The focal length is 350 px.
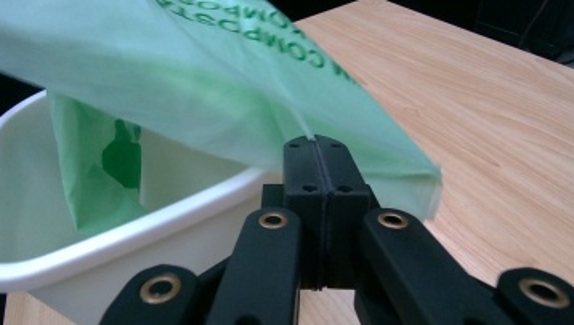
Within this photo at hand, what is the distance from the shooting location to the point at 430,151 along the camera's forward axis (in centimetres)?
33.2

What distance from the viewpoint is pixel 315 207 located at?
0.262ft

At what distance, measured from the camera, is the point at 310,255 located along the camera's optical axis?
0.268 ft

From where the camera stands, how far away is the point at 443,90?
399 mm

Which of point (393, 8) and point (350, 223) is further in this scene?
point (393, 8)

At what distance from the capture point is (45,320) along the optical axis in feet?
0.834

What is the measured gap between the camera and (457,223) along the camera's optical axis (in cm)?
27.2

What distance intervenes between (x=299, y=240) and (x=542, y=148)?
339 mm

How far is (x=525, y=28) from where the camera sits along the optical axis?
1310mm

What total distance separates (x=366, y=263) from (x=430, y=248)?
0.016m

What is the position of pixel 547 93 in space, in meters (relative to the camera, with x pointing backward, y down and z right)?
(-0.372, -0.073, 0.275)

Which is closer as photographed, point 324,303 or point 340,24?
point 324,303

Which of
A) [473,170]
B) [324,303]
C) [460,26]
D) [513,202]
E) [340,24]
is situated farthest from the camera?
[460,26]

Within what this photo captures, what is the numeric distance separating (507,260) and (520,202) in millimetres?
57

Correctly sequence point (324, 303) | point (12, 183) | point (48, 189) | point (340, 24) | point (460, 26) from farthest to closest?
1. point (460, 26)
2. point (340, 24)
3. point (324, 303)
4. point (48, 189)
5. point (12, 183)

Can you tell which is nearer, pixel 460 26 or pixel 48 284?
pixel 48 284

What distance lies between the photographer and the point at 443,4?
147.0cm

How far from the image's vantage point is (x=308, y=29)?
22.34 inches

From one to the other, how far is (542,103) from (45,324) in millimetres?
487

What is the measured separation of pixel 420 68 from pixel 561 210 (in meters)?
0.233

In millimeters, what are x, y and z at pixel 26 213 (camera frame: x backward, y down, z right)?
(-153, 23, -117)

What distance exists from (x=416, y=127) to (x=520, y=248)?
148mm

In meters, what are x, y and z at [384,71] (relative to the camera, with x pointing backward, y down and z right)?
(-0.443, -0.116, 0.123)
